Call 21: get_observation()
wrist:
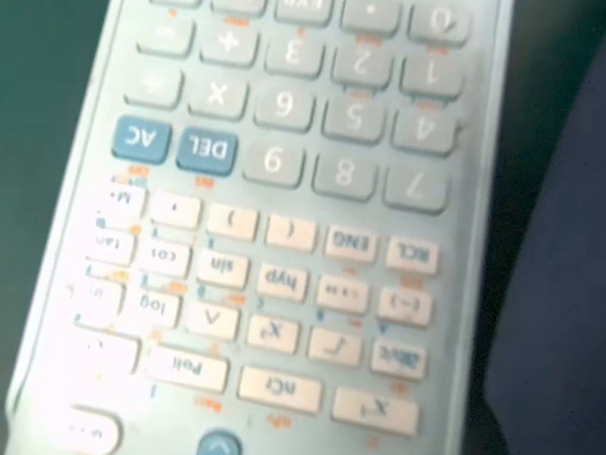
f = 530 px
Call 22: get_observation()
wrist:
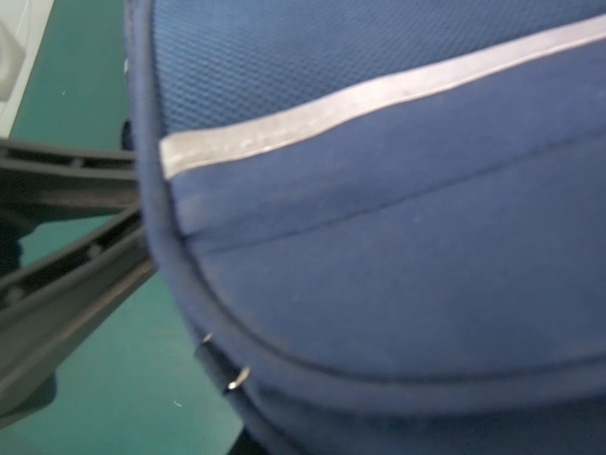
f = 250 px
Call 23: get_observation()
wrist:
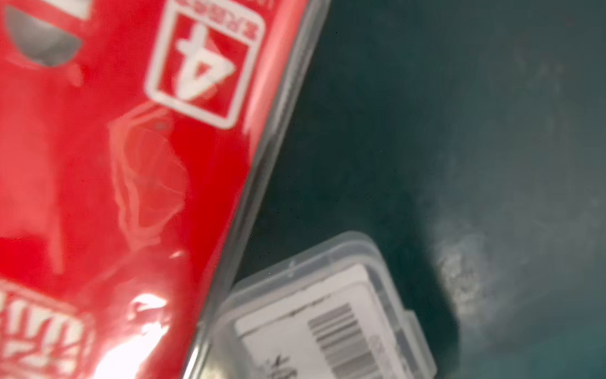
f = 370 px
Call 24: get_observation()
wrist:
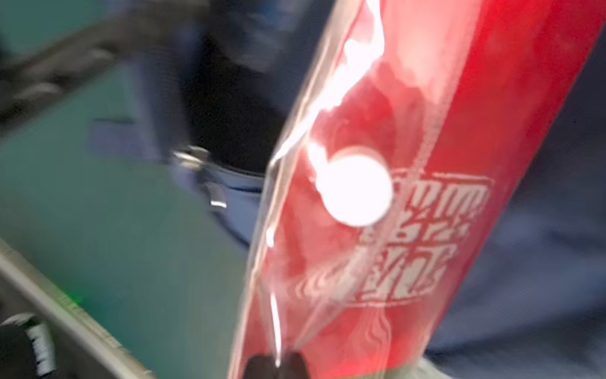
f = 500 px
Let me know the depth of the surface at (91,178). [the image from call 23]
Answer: The camera depth at the surface at (91,178) is 0.084 metres.
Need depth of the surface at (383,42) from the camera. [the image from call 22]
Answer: The camera is separated from the surface at (383,42) by 0.062 metres.
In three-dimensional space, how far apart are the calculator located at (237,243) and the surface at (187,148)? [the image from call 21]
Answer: In the real scene, the calculator located at (237,243) and the surface at (187,148) are separated by 0.021 metres, point to point.
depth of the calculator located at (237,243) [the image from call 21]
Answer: From where the picture was taken, the calculator located at (237,243) is about 0.102 metres away.
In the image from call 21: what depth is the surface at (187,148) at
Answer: The surface at (187,148) sits 0.106 metres from the camera.
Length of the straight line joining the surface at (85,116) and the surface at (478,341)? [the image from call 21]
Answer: The 3D distance between the surface at (85,116) and the surface at (478,341) comes to 0.091 metres.
